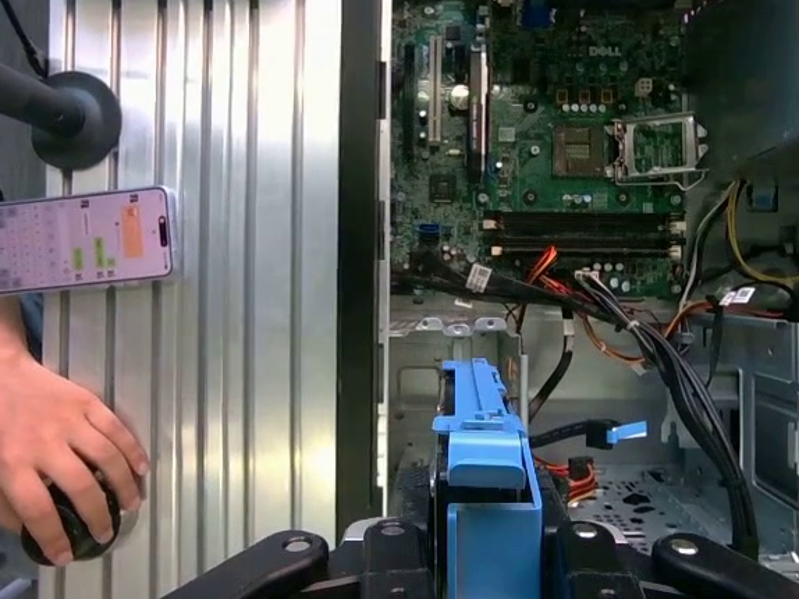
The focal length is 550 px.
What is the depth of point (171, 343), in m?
0.46
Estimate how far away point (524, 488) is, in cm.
12.9
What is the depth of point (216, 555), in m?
0.46
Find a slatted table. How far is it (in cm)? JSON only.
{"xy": [238, 353], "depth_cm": 46.2}
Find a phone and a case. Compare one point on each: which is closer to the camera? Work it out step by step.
Phone: at (86, 237), depth ≈ 45.6 cm
Case: at (359, 213), depth ≈ 29.1 cm
Depths: 29.1 < 45.6
Closer: case
